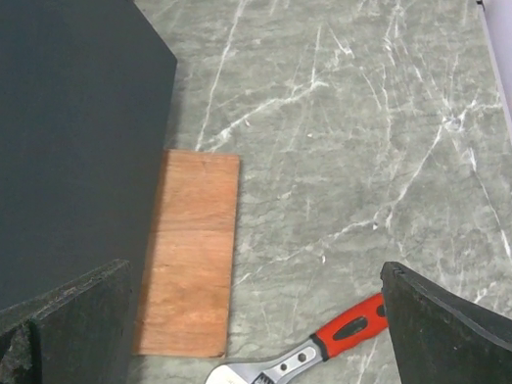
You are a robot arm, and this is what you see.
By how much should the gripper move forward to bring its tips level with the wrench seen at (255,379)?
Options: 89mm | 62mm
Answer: 62mm
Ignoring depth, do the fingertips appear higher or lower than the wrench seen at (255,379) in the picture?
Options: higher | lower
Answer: higher
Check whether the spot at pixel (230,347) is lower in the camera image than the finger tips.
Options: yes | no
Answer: yes
